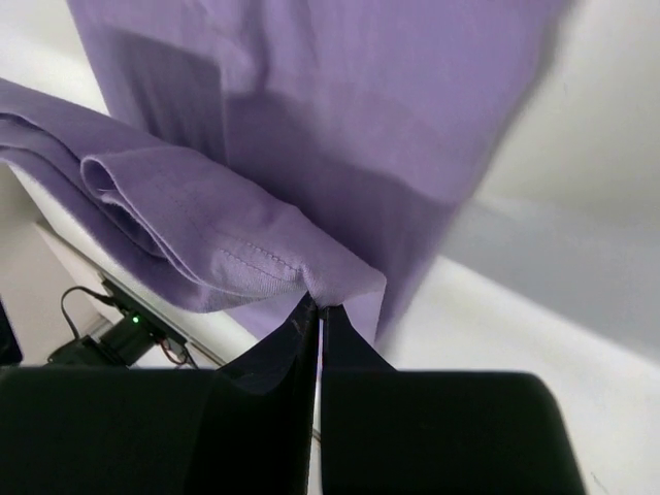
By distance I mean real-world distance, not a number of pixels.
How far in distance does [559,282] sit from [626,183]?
0.149 ft

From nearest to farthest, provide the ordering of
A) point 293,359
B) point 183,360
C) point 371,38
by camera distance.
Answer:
1. point 293,359
2. point 371,38
3. point 183,360

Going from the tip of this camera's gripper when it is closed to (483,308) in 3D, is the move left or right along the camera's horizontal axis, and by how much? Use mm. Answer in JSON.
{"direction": "right", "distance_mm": 69}

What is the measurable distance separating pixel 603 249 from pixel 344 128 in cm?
10.0

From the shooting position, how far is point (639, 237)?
120 mm

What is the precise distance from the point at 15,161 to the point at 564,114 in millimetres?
197

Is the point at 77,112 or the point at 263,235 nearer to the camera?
the point at 263,235

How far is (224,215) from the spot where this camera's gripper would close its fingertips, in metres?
0.049

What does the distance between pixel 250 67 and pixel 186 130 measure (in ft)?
0.242

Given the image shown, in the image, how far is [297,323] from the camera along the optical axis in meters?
0.107

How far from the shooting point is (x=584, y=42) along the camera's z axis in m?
0.099

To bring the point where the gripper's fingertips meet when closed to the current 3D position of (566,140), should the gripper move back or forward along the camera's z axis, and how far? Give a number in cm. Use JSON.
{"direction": "back", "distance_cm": 3.3}

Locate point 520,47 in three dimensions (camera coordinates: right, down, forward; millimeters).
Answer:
(49, -53, 108)

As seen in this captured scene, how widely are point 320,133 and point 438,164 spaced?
0.052m

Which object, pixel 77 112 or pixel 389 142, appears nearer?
pixel 389 142

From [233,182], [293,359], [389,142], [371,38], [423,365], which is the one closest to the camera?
[293,359]

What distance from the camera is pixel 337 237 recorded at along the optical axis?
0.678 ft

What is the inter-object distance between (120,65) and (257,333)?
23.9 cm

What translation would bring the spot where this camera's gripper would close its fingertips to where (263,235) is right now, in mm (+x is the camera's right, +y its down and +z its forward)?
(-23, -22, 3)

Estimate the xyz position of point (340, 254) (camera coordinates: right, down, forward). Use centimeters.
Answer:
(0.1, 0.4, 15.9)

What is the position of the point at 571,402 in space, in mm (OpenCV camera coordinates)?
(106, 72, 182)

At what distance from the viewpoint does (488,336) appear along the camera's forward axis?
187 millimetres

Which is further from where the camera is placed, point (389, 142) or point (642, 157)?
point (389, 142)

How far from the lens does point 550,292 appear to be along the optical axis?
152mm

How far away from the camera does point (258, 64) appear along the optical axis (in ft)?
0.544

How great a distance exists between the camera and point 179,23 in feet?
0.582

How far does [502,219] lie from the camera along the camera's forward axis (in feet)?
0.474
